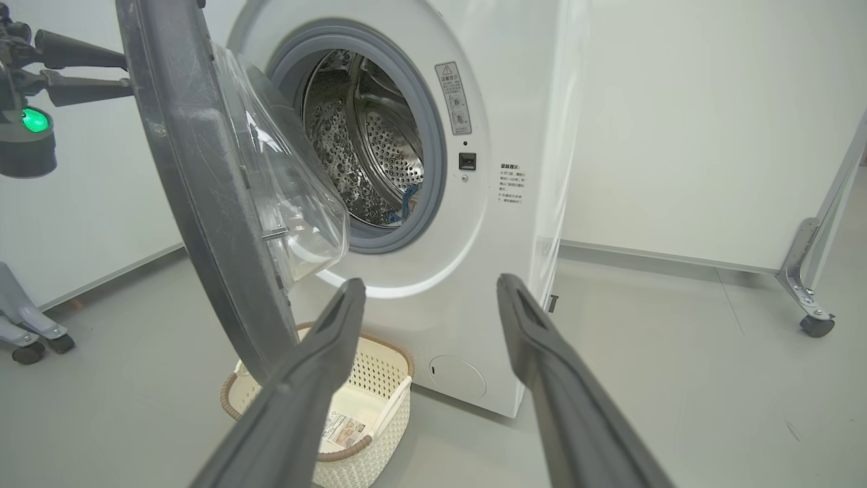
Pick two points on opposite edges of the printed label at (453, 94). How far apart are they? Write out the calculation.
Actual span ≈ 8.3 cm
Endpoints: (445, 63), (464, 134)
Span in pixels = √((464 − 445)² + (134 − 63)²) = 73 px
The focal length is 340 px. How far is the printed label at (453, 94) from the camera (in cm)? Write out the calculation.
Depth = focal length × actual span / span in pixels = 340 × 8.3 / 73 = 38.7 cm
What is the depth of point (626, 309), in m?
0.891
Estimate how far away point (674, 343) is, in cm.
77.2
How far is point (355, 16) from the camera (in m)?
0.403
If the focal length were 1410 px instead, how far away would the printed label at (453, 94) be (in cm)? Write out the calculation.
Depth = focal length × actual span / span in pixels = 1410 × 8.3 / 73 = 160.3 cm
